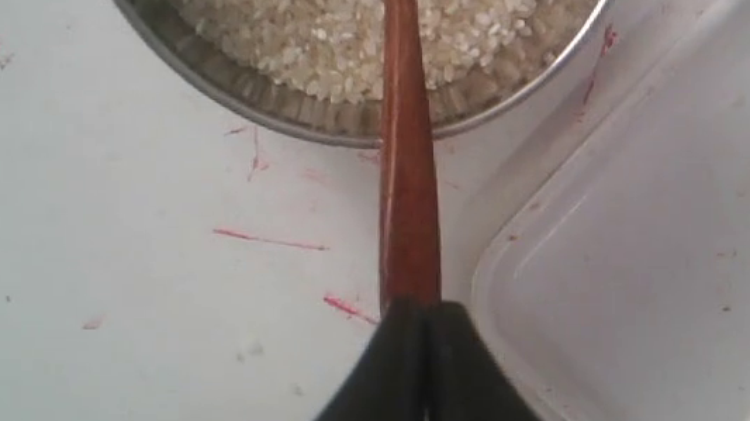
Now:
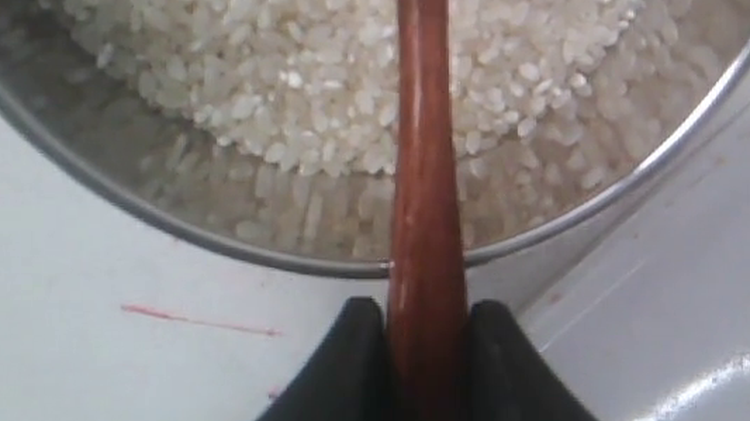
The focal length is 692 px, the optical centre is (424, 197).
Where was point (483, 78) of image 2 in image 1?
[450, 25]
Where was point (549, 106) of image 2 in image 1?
[501, 43]
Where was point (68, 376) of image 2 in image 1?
[177, 284]
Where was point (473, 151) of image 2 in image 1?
[450, 80]
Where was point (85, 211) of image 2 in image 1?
[183, 161]
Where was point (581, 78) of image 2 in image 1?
[522, 22]
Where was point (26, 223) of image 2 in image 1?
[144, 171]
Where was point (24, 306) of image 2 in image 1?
[145, 232]
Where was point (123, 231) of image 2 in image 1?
[210, 174]
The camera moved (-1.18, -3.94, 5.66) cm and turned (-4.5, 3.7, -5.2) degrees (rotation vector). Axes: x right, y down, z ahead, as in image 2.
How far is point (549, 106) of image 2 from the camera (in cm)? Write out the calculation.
Same point in image 1: (501, 43)
Lens distortion: small
Corrected for the turn = (501, 43) rotated by (4.5, -3.7, 5.2) degrees = (473, -8)
Parallax in y = -8 - 106 = -114 px
Pixels from centre = -8 - 197 = -205 px
Depth = (focal length * move down - pixels from centre * move ahead) / parallax = (692 * (-3.94) - (-205) * 5.66) / (-114) = (-2726.48 - (-1160.3)) / (-114) = -1566.18 / (-114) = 13.7 cm
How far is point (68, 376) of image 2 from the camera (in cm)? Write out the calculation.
Same point in image 1: (177, 284)
Lens distortion: small
Corrected for the turn = (177, 284) rotated by (4.5, -3.7, 5.2) degrees = (122, 206)
Parallax in y = 206 - 376 = -170 px
Pixels from centre = 206 - 197 = 9 px
Depth = (focal length * move down - pixels from centre * move ahead) / parallax = (692 * (-3.94) - 9 * 5.66) / (-170) = (-2726.48 - 50.94) / (-170) = -2777.42 / (-170) = 16.3 cm
